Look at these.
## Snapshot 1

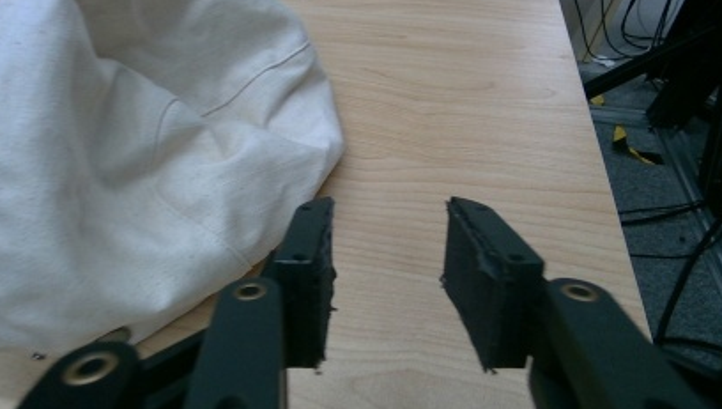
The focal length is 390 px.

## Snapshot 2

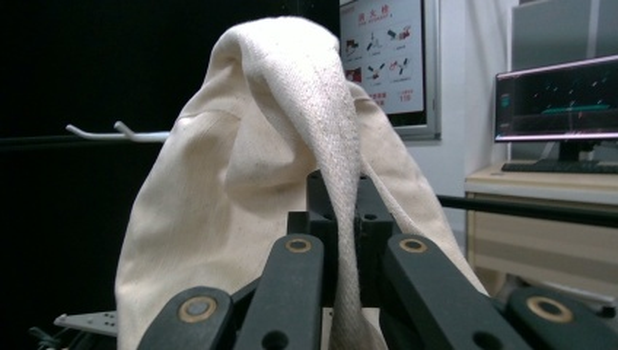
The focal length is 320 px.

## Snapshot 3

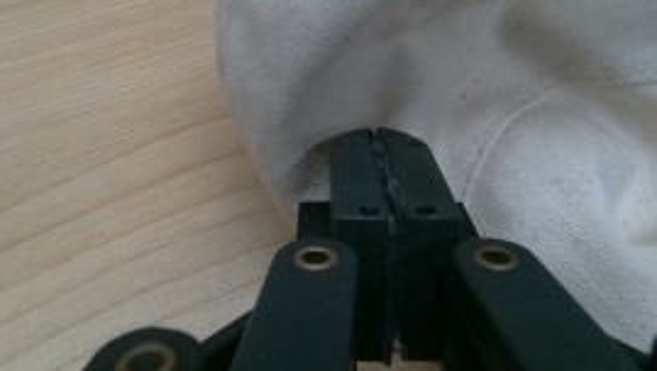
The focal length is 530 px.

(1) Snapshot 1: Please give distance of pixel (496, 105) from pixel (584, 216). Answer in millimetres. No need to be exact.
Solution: 100 millimeters or so.
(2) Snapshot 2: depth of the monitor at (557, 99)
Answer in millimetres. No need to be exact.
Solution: Looks like 1394 millimeters.
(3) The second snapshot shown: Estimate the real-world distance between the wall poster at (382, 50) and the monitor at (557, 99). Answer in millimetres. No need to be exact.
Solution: The distance is about 804 millimeters.
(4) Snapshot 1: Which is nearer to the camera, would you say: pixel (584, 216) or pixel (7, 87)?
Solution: Pixel (7, 87) is closer to the camera.
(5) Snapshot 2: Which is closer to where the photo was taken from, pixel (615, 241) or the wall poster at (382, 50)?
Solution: Pixel (615, 241) is the nearer one.
